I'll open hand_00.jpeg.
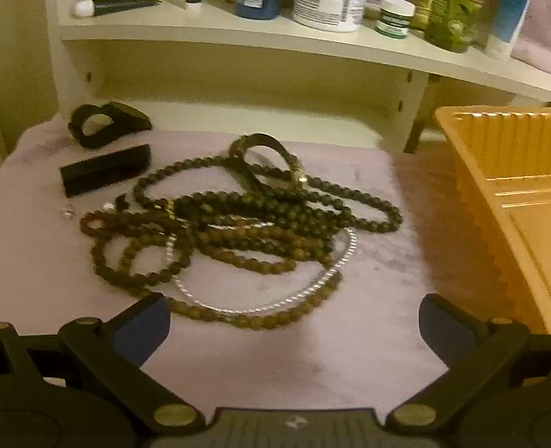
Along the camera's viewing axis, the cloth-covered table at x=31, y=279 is 0.217 m out.
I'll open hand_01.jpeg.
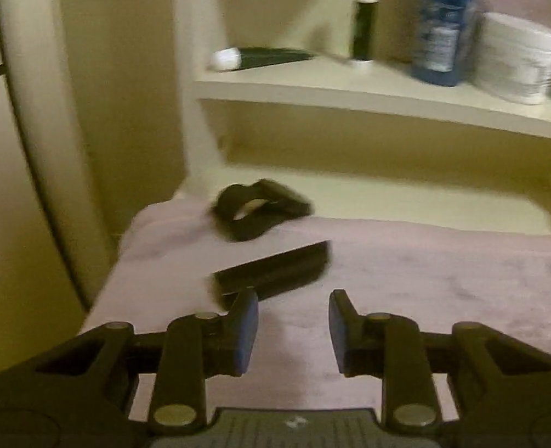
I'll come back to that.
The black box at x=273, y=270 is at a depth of 0.232 m.
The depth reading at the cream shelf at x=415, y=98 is 0.240 m.
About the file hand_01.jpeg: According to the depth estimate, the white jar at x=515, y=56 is 0.229 m from the camera.
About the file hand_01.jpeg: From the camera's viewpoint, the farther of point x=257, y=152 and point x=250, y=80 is point x=257, y=152.
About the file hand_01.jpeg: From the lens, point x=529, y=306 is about 0.224 m away.
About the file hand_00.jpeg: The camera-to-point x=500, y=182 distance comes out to 0.341 m.
